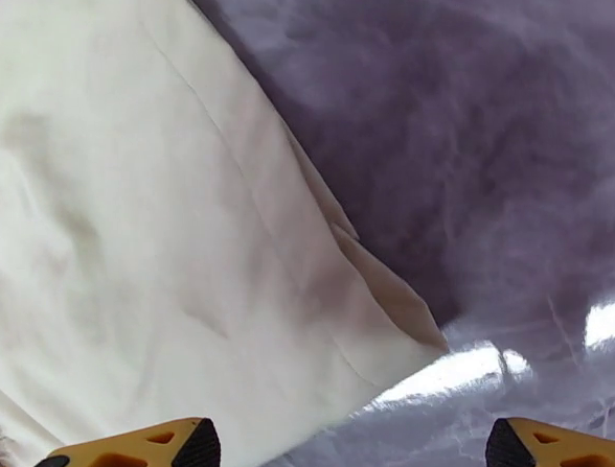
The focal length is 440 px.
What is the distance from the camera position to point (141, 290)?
167 millimetres

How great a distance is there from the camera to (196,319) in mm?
157

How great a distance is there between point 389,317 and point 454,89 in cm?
6.5

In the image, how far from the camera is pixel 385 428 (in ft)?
0.45

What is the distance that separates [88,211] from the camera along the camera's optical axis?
17.2cm

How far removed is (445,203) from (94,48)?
0.15 m

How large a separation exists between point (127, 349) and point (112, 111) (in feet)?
0.34

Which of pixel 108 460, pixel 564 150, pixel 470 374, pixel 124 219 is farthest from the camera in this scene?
pixel 124 219

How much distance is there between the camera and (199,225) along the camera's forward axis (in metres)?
0.15

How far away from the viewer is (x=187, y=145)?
0.14 meters

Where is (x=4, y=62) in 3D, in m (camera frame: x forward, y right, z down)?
(0.191, -0.181, -0.097)

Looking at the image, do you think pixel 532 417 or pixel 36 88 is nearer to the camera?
pixel 532 417

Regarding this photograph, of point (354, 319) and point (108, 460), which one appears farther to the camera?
point (354, 319)

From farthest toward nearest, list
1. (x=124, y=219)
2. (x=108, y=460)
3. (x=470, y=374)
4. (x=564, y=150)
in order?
(x=124, y=219), (x=470, y=374), (x=564, y=150), (x=108, y=460)

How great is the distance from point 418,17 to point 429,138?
0.109 feet

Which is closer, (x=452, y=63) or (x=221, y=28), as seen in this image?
(x=452, y=63)

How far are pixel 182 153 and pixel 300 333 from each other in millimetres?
71

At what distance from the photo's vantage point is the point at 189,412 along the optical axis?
0.559ft

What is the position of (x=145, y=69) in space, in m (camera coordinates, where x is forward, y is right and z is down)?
(0.145, -0.060, -0.059)

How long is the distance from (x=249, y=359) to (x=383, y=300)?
0.06 metres

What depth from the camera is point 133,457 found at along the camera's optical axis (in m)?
0.07

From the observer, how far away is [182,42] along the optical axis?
135 millimetres

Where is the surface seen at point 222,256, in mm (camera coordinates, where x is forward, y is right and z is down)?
(145, -28, 8)
